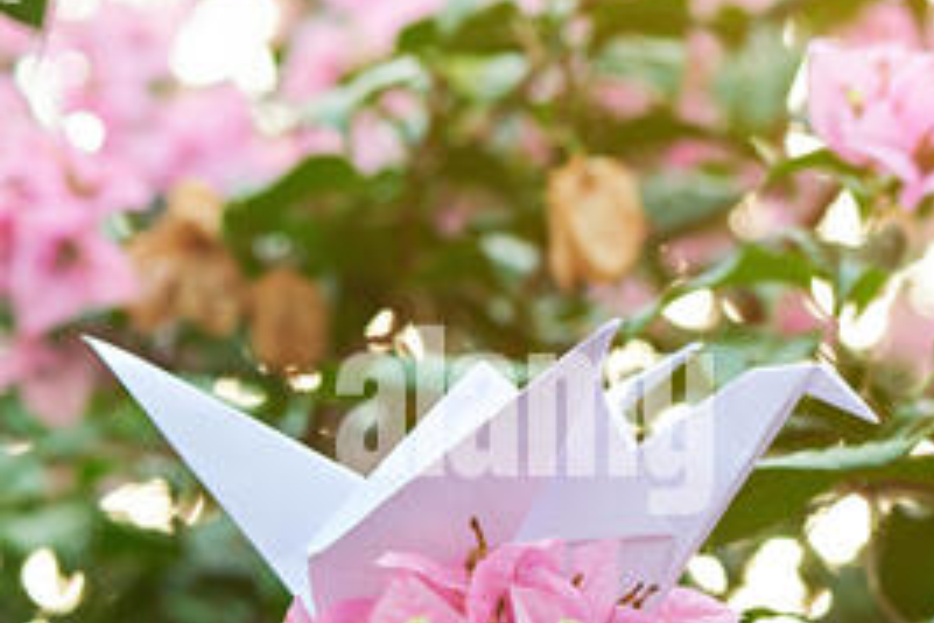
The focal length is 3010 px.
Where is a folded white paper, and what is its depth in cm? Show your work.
Location: (487, 470)
Edges: (208, 484), (872, 421)
Apparent size = sqrt((872 - 208)^2 + (484 - 421)^2) = 667 px
True size: about 16.3 cm
Depth = focal length * true size / apparent size = 3010 * 16.3 / 667 = 73.6 cm
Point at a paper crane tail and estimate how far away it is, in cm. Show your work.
Location: (243, 463)
Edges: (89, 341), (316, 530)
Apparent size = sqrt((316 - 89)^2 + (530 - 341)^2) = 295 px
True size: about 7.3 cm
Depth = focal length * true size / apparent size = 3010 * 7.3 / 295 = 74.5 cm
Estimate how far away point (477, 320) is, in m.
1.158
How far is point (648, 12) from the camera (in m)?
1.107
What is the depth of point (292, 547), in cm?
74.1
